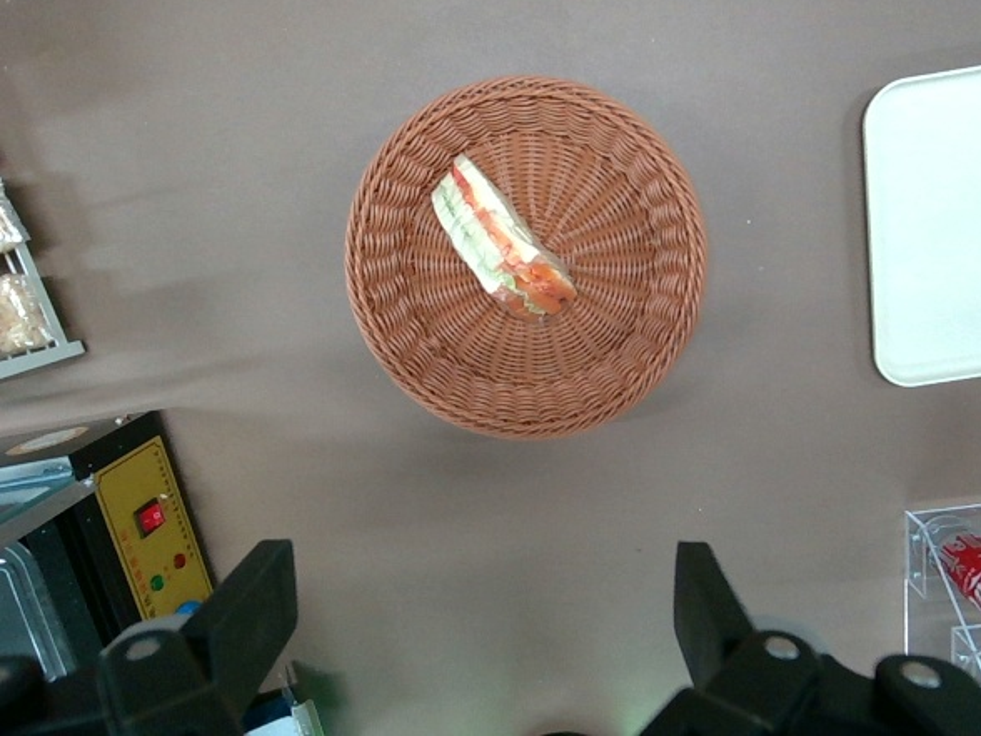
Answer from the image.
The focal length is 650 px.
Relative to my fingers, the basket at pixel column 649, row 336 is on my right.
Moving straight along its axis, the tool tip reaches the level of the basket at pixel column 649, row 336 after 39.5 centimeters.
